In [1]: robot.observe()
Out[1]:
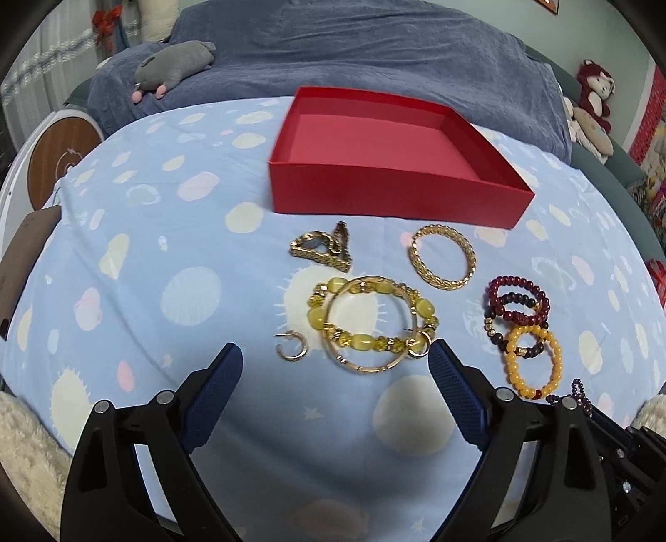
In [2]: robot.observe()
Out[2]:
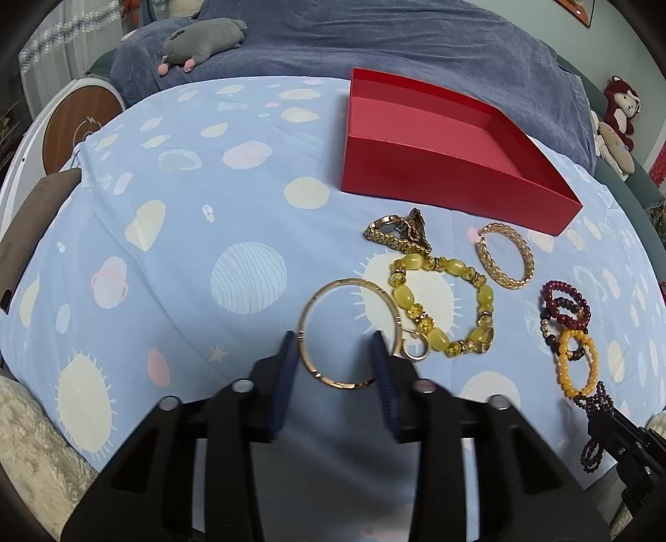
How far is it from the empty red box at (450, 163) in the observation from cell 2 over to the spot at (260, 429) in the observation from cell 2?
I get 18.3 centimeters.
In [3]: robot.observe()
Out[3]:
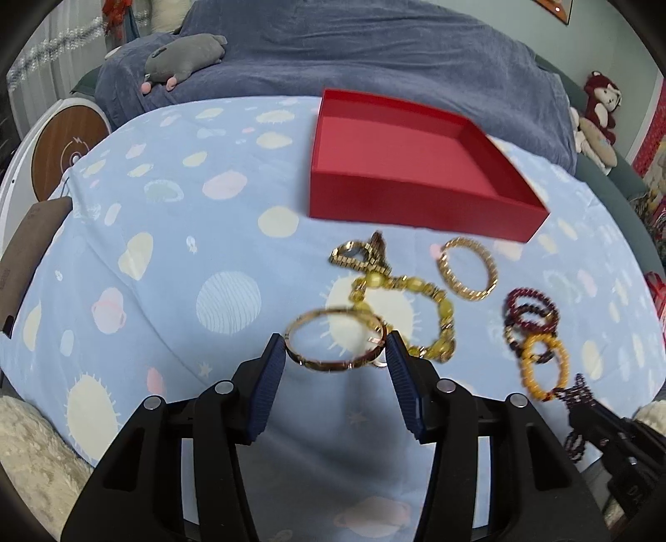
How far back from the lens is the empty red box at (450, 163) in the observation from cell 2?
Looks like 15.4 centimeters.
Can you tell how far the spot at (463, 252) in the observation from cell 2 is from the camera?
About 16.8 centimeters.
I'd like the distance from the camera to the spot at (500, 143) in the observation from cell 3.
41.4 centimeters or so.
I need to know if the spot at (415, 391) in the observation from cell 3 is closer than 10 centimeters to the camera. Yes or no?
Yes
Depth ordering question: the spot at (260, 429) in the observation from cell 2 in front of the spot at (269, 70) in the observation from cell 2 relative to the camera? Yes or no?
Yes
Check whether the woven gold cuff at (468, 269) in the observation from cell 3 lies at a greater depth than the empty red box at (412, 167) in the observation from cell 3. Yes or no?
No
